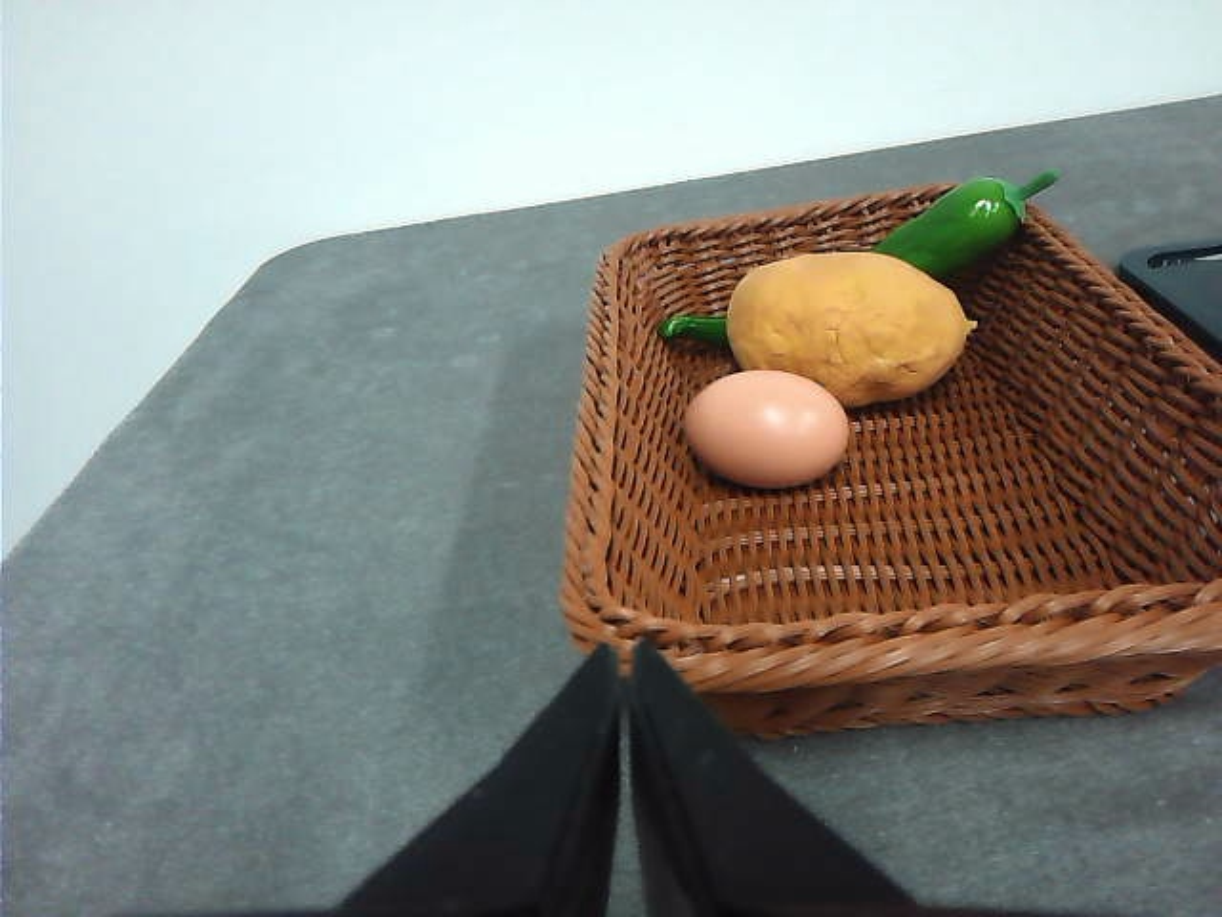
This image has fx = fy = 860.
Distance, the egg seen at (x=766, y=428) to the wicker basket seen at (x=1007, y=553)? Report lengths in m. 0.088 metres.
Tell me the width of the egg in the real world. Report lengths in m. 0.059 metres.
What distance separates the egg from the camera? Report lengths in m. 0.305 metres.
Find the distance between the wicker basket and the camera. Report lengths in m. 0.283 metres.
